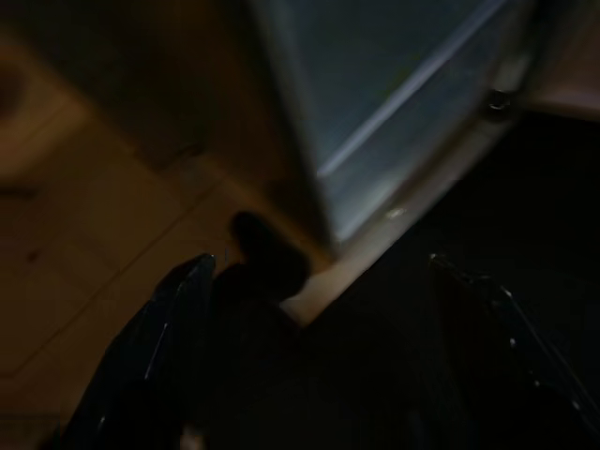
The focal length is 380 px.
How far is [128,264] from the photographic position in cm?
86.2

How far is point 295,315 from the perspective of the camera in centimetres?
71.7

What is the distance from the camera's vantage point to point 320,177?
487 mm

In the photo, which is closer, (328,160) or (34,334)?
(328,160)

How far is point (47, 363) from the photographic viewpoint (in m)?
0.838

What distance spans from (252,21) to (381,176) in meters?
0.479

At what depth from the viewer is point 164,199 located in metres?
0.900

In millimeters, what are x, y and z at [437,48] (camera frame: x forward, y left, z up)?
(514, -179, 233)

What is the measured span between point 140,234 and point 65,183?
292mm

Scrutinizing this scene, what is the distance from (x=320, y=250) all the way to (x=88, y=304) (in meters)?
0.551

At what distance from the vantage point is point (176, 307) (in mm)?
79

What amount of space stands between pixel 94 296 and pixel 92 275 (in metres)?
0.052

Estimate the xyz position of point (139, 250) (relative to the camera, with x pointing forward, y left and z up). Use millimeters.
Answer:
(868, 380, -69)

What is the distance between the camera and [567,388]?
0.062 metres

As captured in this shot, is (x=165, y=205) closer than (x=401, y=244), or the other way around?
(x=401, y=244)

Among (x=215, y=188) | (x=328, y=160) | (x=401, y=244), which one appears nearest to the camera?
(x=328, y=160)

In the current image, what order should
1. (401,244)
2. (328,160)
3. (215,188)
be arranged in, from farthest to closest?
(215,188), (401,244), (328,160)

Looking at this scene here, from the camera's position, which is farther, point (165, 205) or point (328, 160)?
point (165, 205)

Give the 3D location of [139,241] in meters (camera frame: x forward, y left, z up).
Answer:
(0.876, 0.384, -0.048)

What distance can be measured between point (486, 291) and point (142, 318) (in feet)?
0.237

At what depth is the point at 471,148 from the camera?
0.786 metres

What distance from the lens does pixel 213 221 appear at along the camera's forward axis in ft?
2.789

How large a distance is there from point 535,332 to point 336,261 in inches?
25.91
